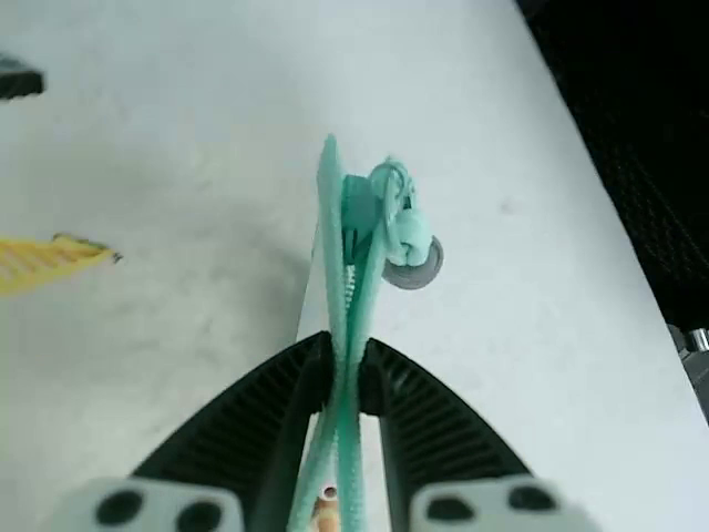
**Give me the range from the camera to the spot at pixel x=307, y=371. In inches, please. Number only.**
4.6

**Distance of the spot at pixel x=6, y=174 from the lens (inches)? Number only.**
11.2

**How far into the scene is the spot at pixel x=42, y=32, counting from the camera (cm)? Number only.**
30.0

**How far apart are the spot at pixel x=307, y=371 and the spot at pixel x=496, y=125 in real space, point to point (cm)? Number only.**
35.2

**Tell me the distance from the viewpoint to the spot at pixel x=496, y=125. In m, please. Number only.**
0.414

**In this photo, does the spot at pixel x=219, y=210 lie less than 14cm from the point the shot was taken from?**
no

